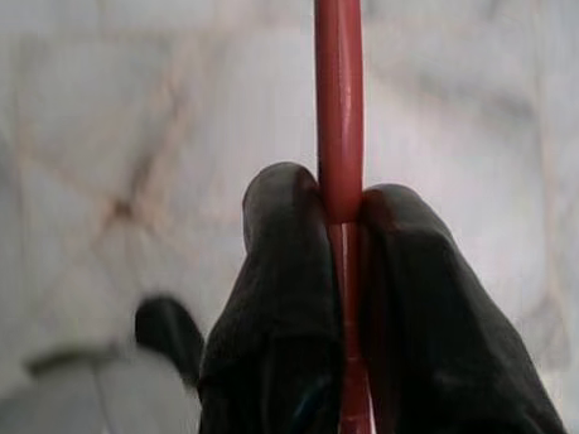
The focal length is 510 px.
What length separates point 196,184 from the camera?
0.635m

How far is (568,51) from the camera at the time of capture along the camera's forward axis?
0.675 m

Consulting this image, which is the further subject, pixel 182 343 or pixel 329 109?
pixel 182 343

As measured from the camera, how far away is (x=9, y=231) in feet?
2.044

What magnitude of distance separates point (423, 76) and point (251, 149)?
0.789ft

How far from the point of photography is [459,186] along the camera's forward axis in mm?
663

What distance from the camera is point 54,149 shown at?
627 millimetres

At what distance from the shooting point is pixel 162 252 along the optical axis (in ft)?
2.075

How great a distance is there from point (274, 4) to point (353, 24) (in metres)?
0.604

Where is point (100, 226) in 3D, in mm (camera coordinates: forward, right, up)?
(628, -234, -11)

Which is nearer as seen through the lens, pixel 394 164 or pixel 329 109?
pixel 329 109

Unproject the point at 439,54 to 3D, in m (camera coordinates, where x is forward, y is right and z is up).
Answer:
(0.660, 0.194, 0.210)

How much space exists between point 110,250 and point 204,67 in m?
0.256

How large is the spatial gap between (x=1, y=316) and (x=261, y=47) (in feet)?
1.522

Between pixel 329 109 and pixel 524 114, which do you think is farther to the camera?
pixel 524 114

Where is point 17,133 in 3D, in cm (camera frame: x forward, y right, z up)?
(62.5, -33.8, 10.4)

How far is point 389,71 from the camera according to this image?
654 mm

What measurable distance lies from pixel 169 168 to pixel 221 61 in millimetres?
149

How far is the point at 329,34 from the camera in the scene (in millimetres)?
87

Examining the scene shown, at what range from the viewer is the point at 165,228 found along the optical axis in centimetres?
63.3

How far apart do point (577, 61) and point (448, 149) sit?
8.35 inches
